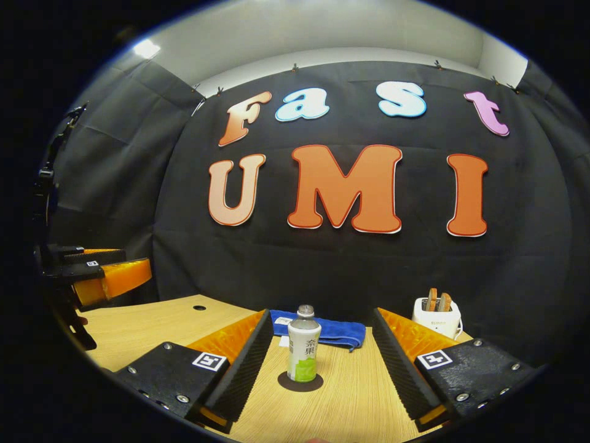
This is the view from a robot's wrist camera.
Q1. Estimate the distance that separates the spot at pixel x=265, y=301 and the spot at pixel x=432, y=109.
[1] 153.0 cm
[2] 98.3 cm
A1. 2

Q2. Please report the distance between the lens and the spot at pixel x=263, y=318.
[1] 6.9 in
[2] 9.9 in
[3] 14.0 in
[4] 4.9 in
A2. 4

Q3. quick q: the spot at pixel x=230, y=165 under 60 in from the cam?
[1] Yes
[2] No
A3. 1

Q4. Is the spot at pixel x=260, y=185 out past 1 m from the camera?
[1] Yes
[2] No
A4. 2

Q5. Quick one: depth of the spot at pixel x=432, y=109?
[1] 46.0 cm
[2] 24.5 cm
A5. 1

